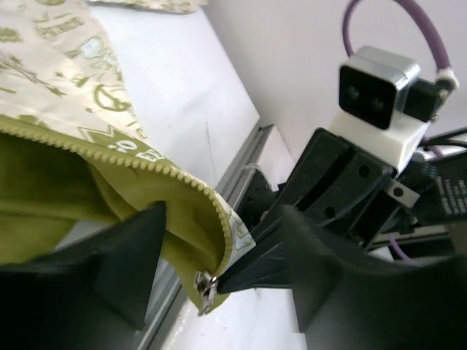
(1) A robot must accept the correct claim about distance to the camera. Which does it accept: the rail seen at (237,164) is nearer or the metal slider seen at (206,286) is nearer?
Solution: the metal slider is nearer
(2) If the olive zipper strip seen at (139,164) is dragged toward the rail seen at (237,164), which side of the olive zipper strip seen at (139,164) trails, left or right?
Solution: left
(3) A list sorted from nearest to farthest from the camera puts the metal slider seen at (206,286) before the olive zipper strip seen at (139,164). Is that order correct or wrong?
Solution: wrong
(4) To slide the rail seen at (237,164) horizontally in the image until it touches the olive zipper strip seen at (139,164), which way does the rail seen at (237,164) move, left or right?
Solution: left
(5) With scissors working up from the picture's bottom, which of the metal slider seen at (206,286) or the olive zipper strip seen at (139,164) do they reach first?
Solution: the metal slider
